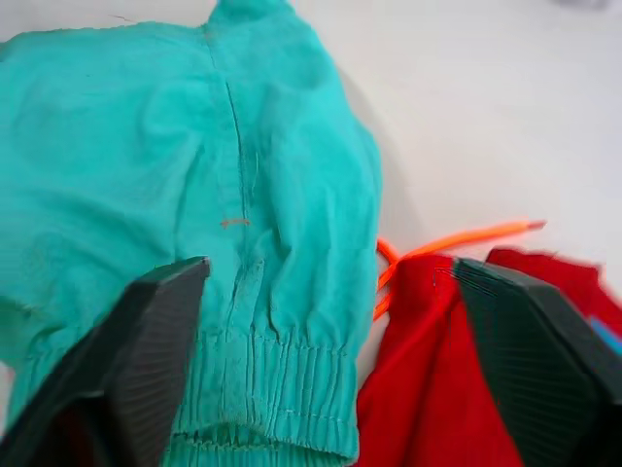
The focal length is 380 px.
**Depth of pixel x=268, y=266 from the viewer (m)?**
Around 0.13 meters.

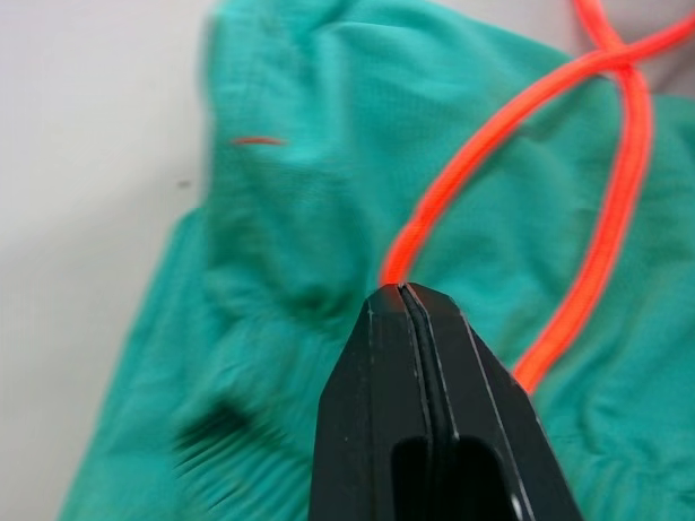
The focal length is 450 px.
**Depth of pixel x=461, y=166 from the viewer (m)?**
Around 0.10 meters.

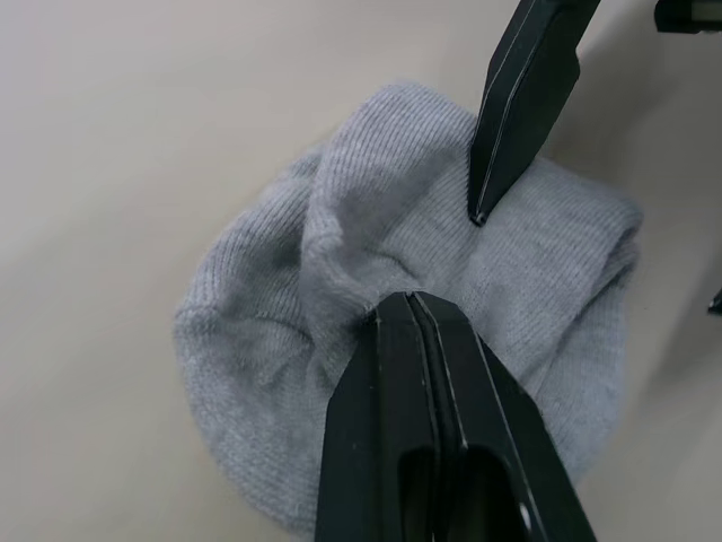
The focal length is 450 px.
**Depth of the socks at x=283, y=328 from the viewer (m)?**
Around 0.09 meters.

